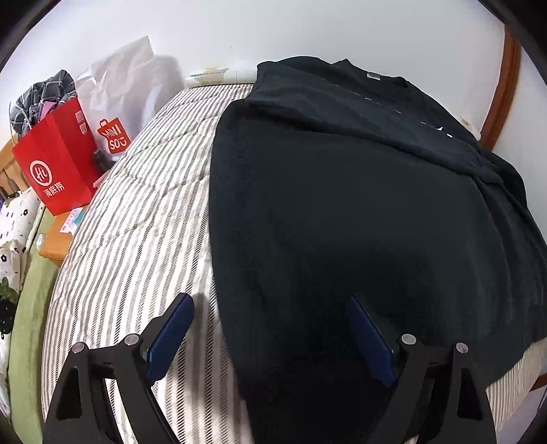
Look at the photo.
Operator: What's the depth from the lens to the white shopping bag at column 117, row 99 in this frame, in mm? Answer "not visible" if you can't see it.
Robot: Approximately 297 millimeters.
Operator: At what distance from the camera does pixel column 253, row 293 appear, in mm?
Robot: Approximately 114 millimeters.
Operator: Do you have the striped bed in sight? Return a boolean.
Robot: True
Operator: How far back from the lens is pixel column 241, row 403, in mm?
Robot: Approximately 76 millimeters.
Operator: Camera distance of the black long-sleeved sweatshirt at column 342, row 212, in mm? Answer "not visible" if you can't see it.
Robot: Approximately 154 millimeters.
